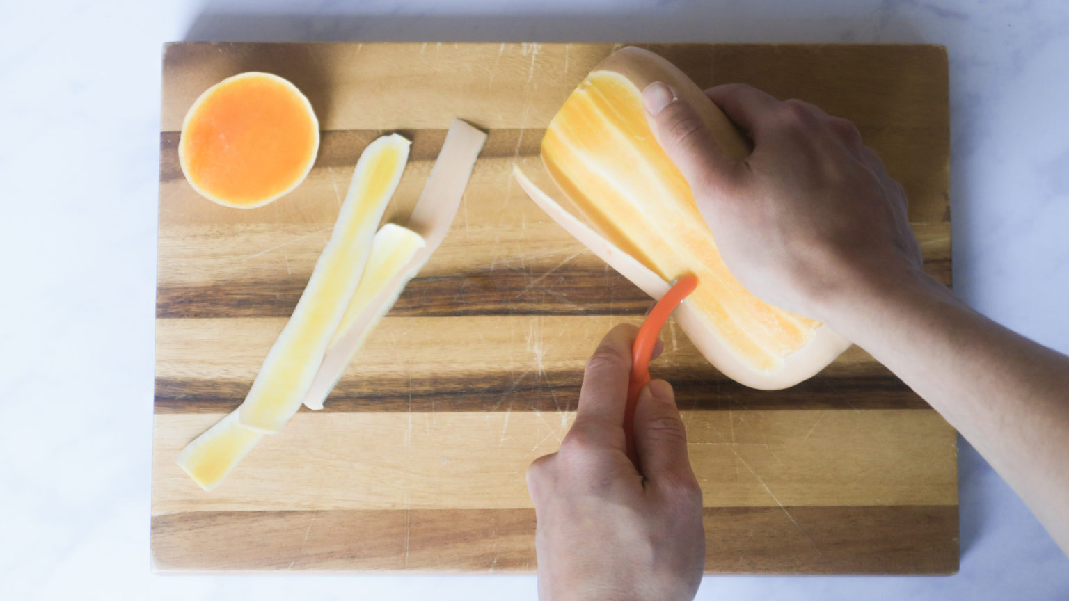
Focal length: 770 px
### Range to the round squash slice, in cm?
45

### Range to the butternut squash located at <667, 220>, in cm?
41

### Range to the orange vegetable peeler, in cm?
41

### Range to pixel <1028, 405>, in cm?
31

### Range to pixel <24, 390>, in cm?
49

### Range to pixel <1041, 391>, in cm?
31

### Given 21 centimetres, is pixel <1024, 28> nearer the camera than that? (yes/no)
no

### What distance separates the orange vegetable peeler located at <647, 352> from the round squash slice located at <248, 140>, in cm?
26

